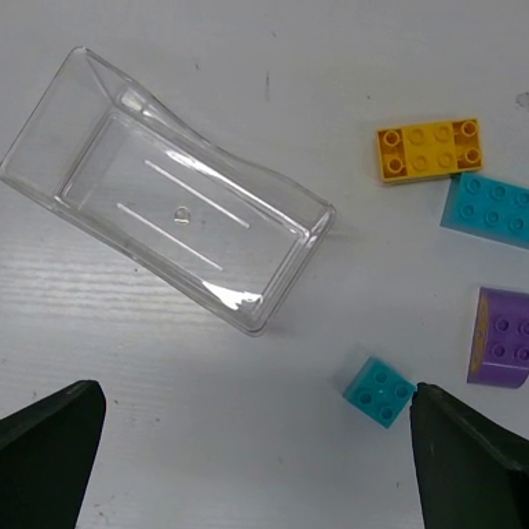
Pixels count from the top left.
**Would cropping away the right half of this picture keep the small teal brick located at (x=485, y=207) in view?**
no

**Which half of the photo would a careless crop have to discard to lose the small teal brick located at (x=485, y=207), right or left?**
right

